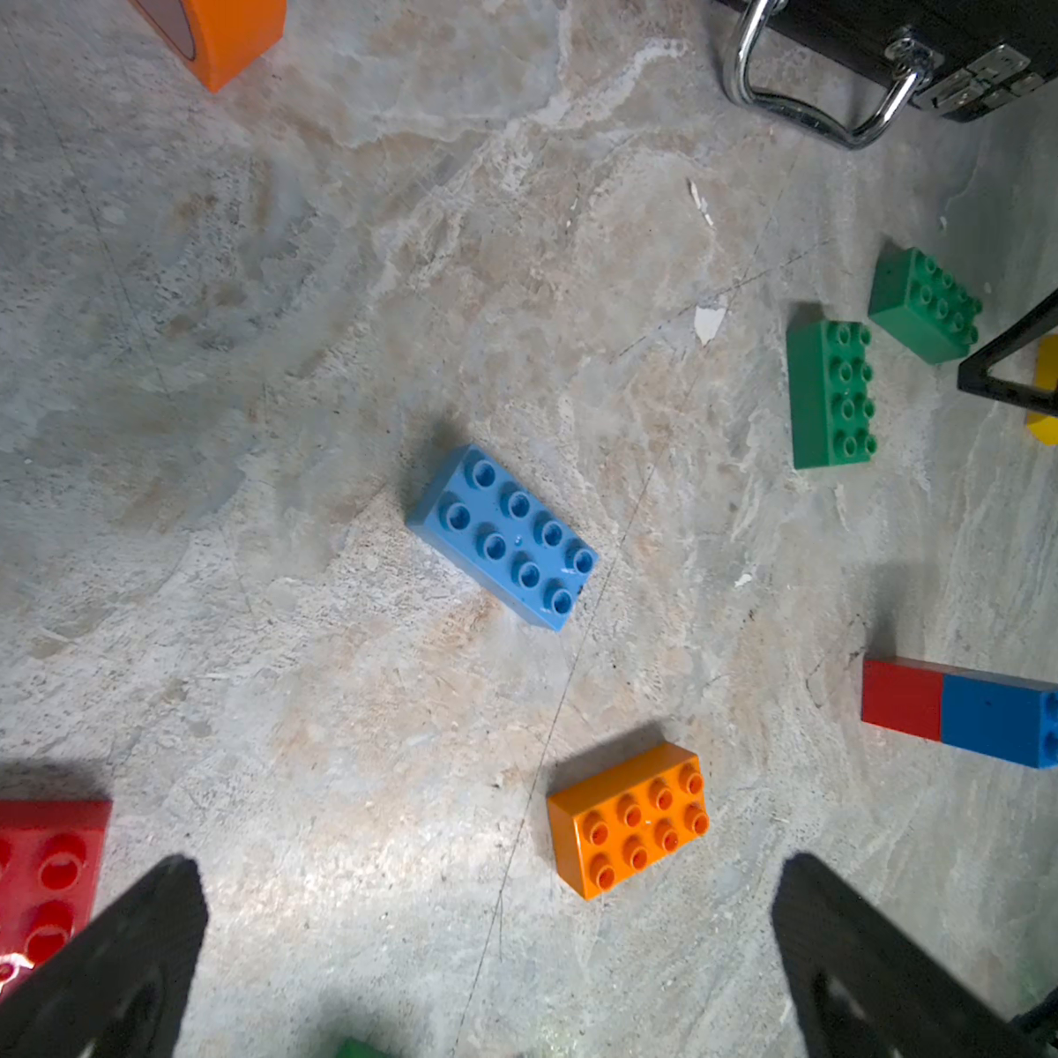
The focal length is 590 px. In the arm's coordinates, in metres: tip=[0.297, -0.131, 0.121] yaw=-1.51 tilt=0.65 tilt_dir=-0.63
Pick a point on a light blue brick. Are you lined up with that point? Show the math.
Light blue brick: at (477, 516)
Spot straight below the gripper: (338, 707)
Offset right in the image ≈ 0.042 m
Offset up in the image ≈ 0.060 m
Image right, in the arm's axes = (cos(yaw), sin(yaw)) = (cos(-1.51), sin(-1.51)) = (0.061, -0.998)
Image up, in the arm's axes = (-sin(yaw), cos(yaw)) = (0.998, 0.061)
Move = offset right × image right + offset up × image up = 0.042 × (0.061, -0.998) + 0.060 × (0.998, 0.061) = (0.062, -0.038) m
Target = tip + move = (0.297, -0.131) + (0.062, -0.038) = (0.359, -0.169) m
Distance to move = √(0.062² + (-0.038)²) = 0.073 m
Lined up (within 0.02 m)? 0.073 ≥ 0.02, so no
